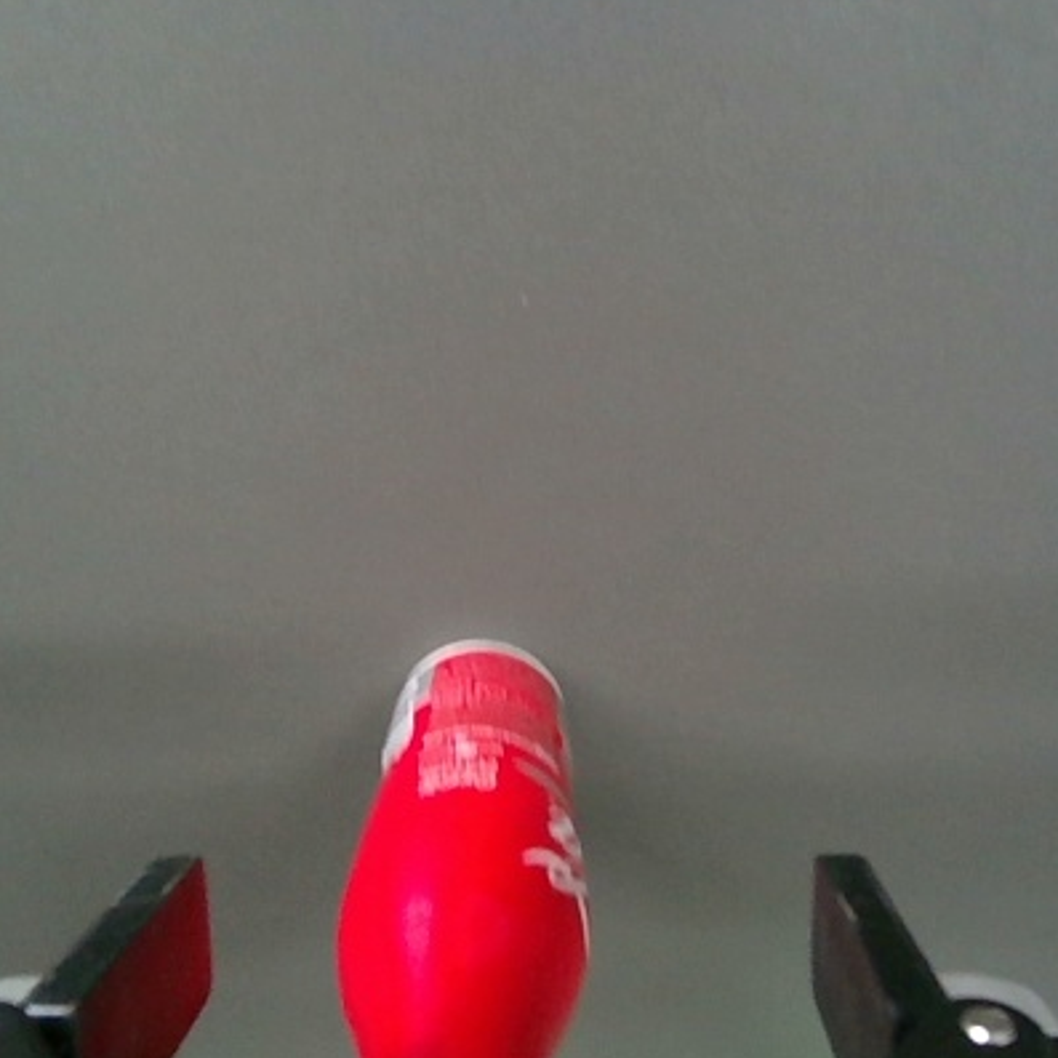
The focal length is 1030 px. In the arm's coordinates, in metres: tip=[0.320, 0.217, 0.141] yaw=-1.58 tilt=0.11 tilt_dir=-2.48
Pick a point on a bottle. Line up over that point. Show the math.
Bottle: pixel (467, 910)
Where the gripper would land: (498, 592)
Gap right in the picture ≈ -0.007 m
Gap up in the picture ≈ -0.022 m
Picture right, in the arm's axes = (cos(yaw), sin(yaw)) = (cos(-1.58), sin(-1.58)) = (-0.009, -1.000)
Picture up, in the arm's axes = (-sin(yaw), cos(yaw)) = (1.000, -0.009)
Move = gap right × picture right + gap up × picture up = -0.007 × (-0.009, -1.000) + (-0.022) × (1.000, -0.009) = (-0.022, 0.007) m
Goal = tip + move = (0.320, 0.217) + (-0.022, 0.007) = (0.298, 0.224) m
Length of the move = √((-0.022)² + 0.007²) = 0.023 m
Lined up before moving (within 0.02 m)? 0.023 ≥ 0.02, so no
